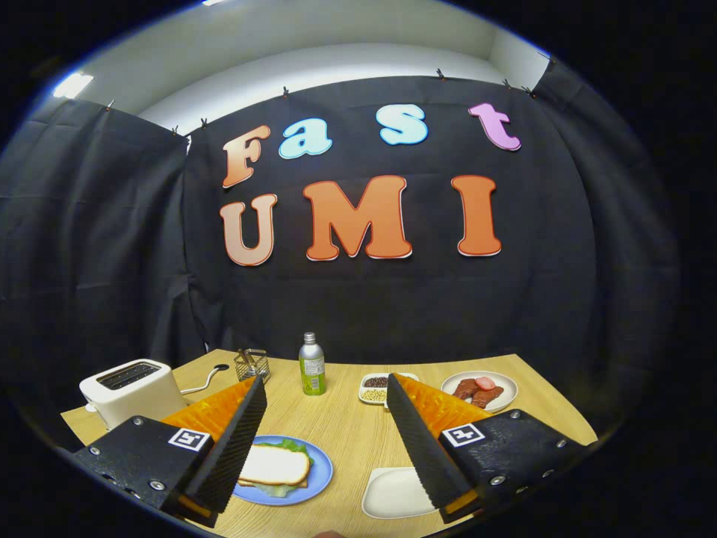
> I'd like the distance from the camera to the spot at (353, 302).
Approximately 843 mm.
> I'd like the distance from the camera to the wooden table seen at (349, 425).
Approximately 410 mm.
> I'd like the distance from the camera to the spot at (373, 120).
Approximately 796 mm.
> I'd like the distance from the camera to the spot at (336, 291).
Approximately 856 mm.
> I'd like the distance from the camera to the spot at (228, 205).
Approximately 965 mm.
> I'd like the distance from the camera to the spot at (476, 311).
Approximately 747 mm.
